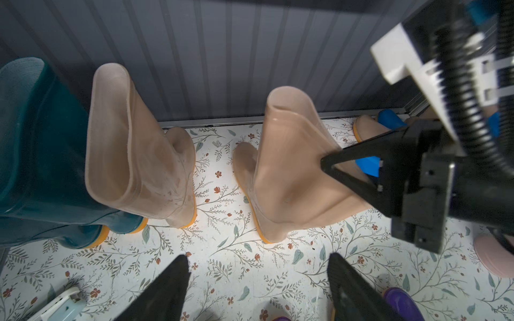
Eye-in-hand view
In the pointing direction, the distance still to close between the jaws and the dark teal rain boot at <43, 116> is 0.125 m.
From the fingertips, the distance to the beige boot at <297, 198> comes to 0.180 m.
Aligning the TCP with the dark teal rain boot at <43, 116> requires a shift to the left.
Aligning the fingers with the dark teal rain boot at <43, 116>, as seen in the wrist camera, takes a vertical move of 0.041 m up.
